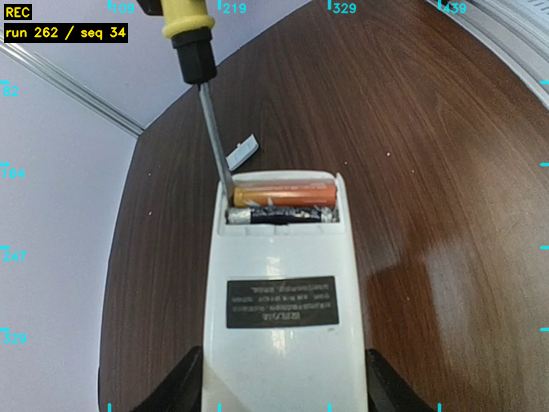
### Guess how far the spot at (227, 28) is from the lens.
approximately 21.1 inches

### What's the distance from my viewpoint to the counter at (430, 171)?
approximately 8.4 inches

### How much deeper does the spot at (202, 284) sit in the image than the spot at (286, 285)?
approximately 8.8 inches

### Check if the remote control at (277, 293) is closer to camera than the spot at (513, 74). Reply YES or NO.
YES

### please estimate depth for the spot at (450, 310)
approximately 6.5 inches

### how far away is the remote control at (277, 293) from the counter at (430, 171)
approximately 7.2 inches

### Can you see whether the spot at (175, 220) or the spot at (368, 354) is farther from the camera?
the spot at (175, 220)

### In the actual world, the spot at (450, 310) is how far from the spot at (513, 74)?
approximately 8.8 inches

